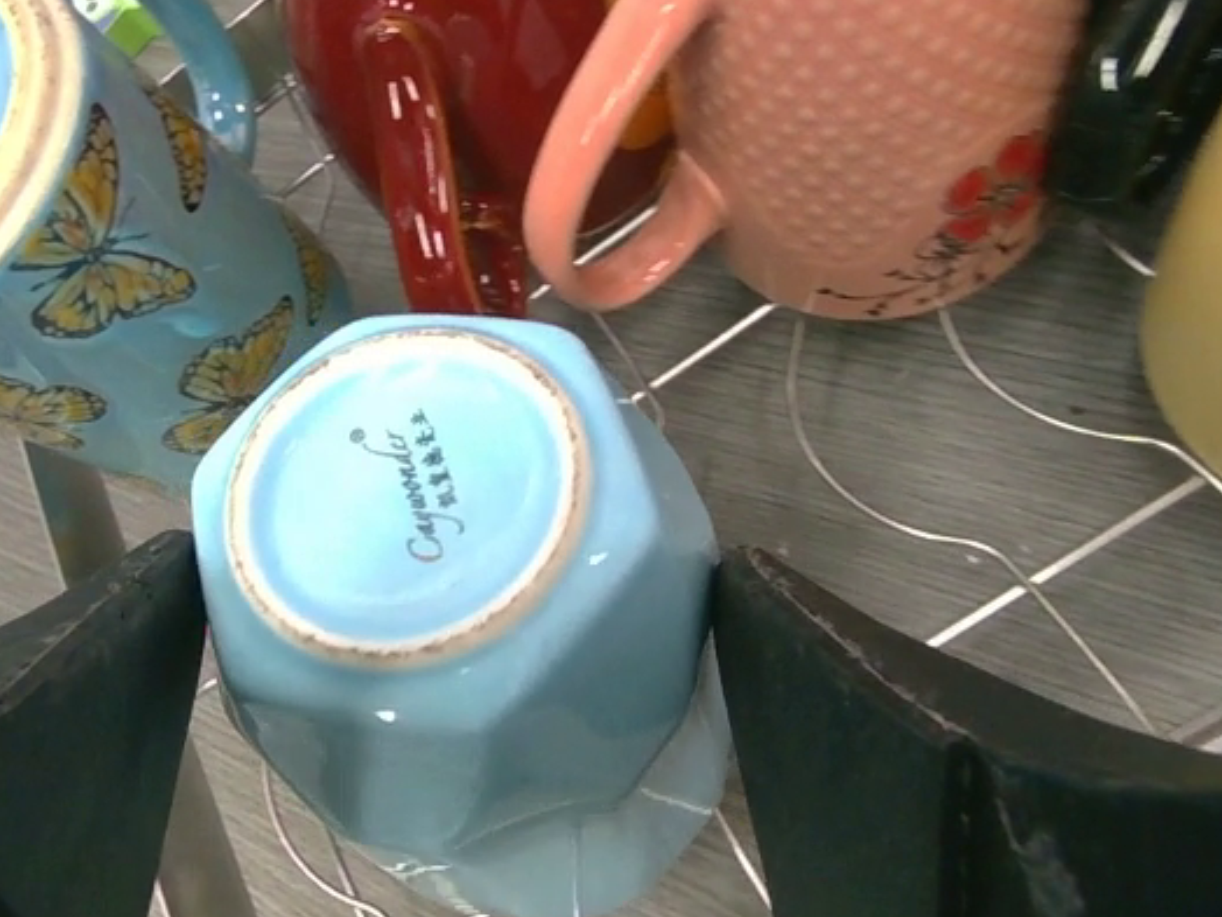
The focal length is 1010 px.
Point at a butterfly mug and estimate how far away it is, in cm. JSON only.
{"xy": [22, 241], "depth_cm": 17.7}
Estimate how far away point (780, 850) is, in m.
0.116
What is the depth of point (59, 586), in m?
0.359
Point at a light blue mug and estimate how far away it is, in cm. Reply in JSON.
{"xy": [460, 551], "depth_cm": 11.3}
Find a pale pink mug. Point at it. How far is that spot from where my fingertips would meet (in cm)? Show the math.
Where the fingertips would meet: pixel (459, 569), depth ≈ 14.9 cm
Pale pink mug: pixel (852, 3), depth ≈ 15.0 cm
Ahead = object depth - fingertip depth = 15.0 - 14.9 = 0.1 cm
Right of the fingertips ≈ 5.9 cm
Down from the fingertips ≈ -8.4 cm
Distance = √(ahead² + right² + down²) = √(0.1² + 5.9² + (-8.4)²) = 10.3 cm
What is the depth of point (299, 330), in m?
0.251
